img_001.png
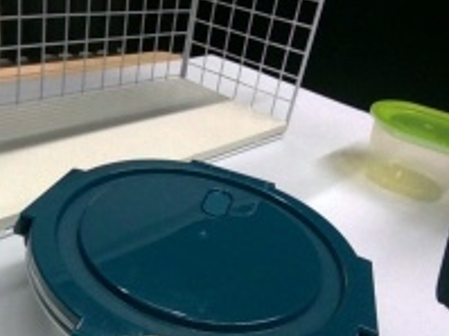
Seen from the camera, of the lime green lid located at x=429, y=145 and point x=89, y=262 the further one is the lime green lid located at x=429, y=145.
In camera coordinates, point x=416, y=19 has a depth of 1.037m.
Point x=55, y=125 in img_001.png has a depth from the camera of 0.414m.
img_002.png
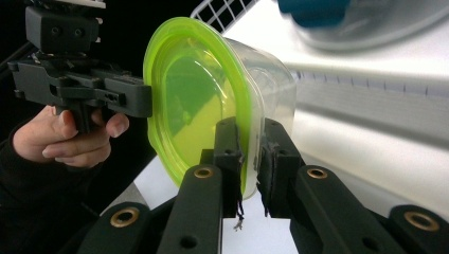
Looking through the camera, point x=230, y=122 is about 0.107m away.
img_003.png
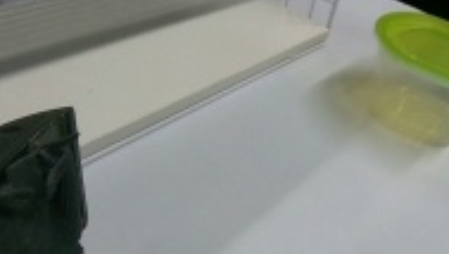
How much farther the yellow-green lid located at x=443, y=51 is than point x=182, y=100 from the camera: 0.068m.
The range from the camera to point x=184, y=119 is 0.331m.
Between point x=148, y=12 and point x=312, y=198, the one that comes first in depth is point x=312, y=198.
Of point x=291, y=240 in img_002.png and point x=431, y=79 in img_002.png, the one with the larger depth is point x=291, y=240 in img_002.png.
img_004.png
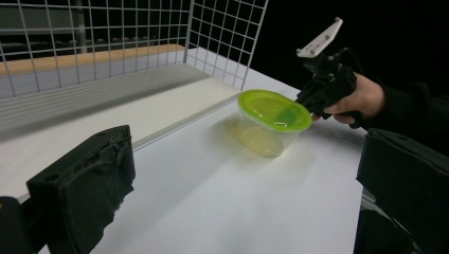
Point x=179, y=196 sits 0.237m from the camera.
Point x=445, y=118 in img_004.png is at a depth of 0.340m.
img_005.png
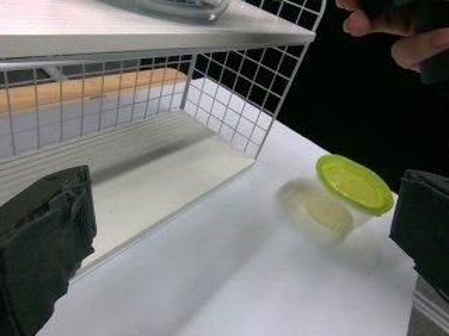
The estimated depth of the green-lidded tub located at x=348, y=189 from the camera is 0.382m.
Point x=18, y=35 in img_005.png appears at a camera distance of 0.112m.
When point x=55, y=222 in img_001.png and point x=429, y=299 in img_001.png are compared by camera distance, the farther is point x=429, y=299 in img_001.png.
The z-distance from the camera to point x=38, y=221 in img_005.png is 0.064m.
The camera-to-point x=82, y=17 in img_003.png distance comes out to 0.384m.
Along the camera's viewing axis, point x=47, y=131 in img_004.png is 0.248m out.
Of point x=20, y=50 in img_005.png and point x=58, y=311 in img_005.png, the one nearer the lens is point x=20, y=50 in img_005.png.
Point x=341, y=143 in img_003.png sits 0.337m from the camera.
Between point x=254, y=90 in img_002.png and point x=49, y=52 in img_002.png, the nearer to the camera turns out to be point x=254, y=90 in img_002.png.
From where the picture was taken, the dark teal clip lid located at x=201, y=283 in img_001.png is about 0.192m away.
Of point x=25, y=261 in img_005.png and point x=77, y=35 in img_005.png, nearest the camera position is point x=25, y=261 in img_005.png.
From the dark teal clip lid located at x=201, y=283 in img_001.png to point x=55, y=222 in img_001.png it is 0.069m.
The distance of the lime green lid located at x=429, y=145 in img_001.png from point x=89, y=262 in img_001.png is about 0.337m.
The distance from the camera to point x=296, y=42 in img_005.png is 0.312m.
